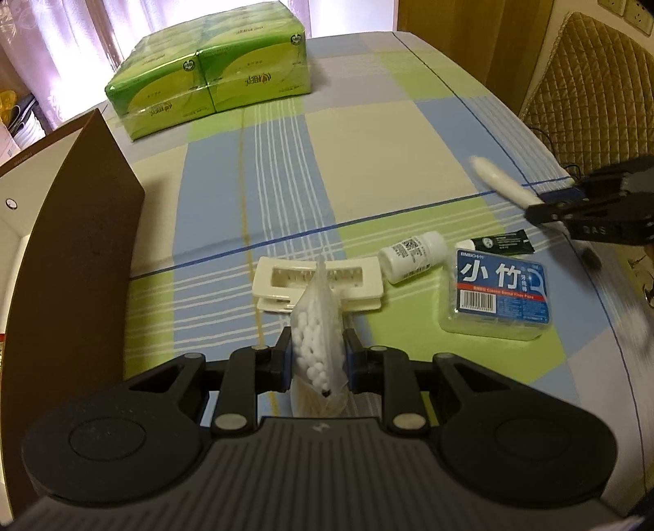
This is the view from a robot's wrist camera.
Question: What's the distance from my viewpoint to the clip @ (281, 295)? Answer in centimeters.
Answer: 20.0

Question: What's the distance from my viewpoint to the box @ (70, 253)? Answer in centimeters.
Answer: 16.2

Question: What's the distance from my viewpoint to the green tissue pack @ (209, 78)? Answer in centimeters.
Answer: 30.8

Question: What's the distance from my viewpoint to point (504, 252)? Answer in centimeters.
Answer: 22.3

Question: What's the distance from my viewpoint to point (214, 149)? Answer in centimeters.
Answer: 32.0

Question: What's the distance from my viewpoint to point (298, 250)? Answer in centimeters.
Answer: 24.7

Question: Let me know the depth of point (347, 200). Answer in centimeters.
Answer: 27.0

